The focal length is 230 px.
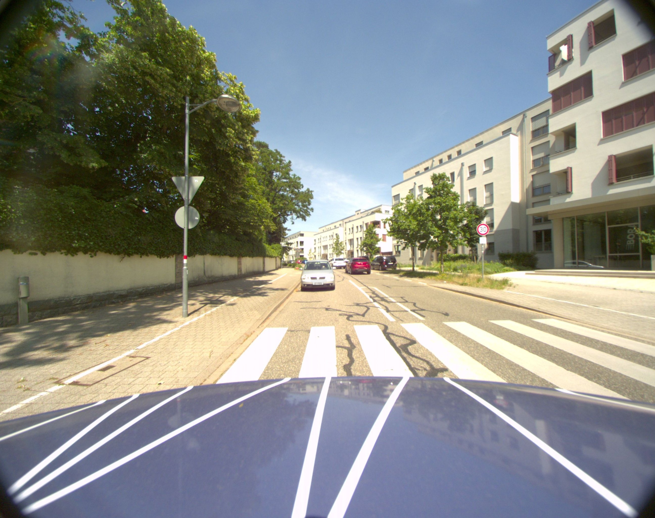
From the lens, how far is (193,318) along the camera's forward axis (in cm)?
630

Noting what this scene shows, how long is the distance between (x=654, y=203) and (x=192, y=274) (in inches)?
948

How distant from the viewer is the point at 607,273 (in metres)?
11.8

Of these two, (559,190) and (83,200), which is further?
(559,190)

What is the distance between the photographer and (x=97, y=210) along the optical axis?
665 cm

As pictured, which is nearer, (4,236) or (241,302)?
(4,236)

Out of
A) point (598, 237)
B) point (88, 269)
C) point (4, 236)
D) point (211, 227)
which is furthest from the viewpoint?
point (598, 237)

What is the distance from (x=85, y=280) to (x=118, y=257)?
3.41 feet

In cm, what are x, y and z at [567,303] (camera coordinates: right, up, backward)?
(746, -129, -718)

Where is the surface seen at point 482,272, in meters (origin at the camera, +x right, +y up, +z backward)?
(11.46, -0.80, -17.19)

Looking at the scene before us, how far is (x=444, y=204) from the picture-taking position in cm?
1456

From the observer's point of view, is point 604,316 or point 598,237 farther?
point 598,237

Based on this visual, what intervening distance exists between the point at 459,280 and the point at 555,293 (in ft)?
12.6

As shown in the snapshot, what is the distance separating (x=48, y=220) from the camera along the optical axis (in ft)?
18.5

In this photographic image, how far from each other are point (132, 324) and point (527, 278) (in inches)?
722

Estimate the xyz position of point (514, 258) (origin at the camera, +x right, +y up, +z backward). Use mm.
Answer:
(16328, 309, -20193)

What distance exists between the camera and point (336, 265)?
3070 centimetres

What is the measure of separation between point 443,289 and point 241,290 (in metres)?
9.44

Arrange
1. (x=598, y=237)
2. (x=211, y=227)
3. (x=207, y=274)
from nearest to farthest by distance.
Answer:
1. (x=207, y=274)
2. (x=211, y=227)
3. (x=598, y=237)

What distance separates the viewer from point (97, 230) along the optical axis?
21.7 feet

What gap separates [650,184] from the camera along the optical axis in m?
12.4

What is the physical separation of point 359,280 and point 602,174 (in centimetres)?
1595

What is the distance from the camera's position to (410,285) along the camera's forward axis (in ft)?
41.0
